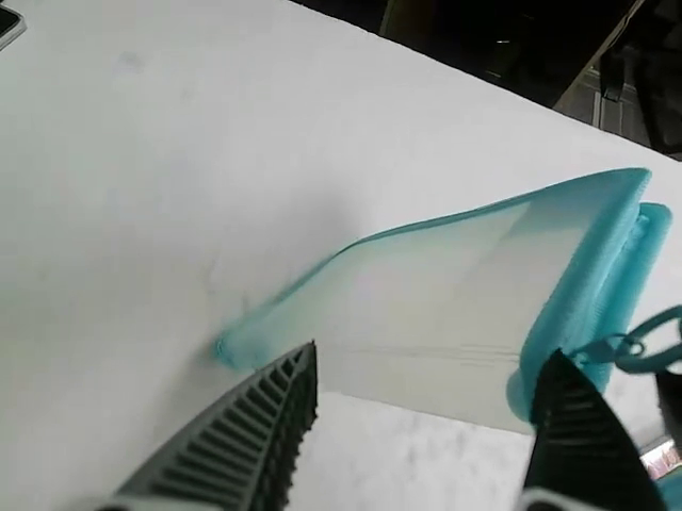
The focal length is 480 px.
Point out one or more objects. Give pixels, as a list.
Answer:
- translucent pouch [448,299]

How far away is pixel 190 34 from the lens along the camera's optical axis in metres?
0.456

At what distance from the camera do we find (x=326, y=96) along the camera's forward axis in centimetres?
45.2

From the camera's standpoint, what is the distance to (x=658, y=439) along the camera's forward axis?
13.63 inches

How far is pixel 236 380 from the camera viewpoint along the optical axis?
308mm

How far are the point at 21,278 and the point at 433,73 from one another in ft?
1.331

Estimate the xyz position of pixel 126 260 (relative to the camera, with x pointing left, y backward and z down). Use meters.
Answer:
(0.149, -0.335, 0.003)

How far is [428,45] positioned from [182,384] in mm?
1097

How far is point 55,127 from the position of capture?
378mm

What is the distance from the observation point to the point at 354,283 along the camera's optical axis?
0.347m

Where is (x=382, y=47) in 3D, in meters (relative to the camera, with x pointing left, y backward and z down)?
(-0.043, -0.500, -0.216)

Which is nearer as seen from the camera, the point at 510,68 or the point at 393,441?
the point at 393,441

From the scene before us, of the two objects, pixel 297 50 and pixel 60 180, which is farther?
pixel 297 50

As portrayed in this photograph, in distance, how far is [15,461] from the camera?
26.5 cm

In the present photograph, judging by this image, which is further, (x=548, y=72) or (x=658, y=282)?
(x=548, y=72)

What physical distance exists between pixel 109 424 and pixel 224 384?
6.8cm

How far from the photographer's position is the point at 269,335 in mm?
324

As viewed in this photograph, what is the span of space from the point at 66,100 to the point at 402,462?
1.237 feet
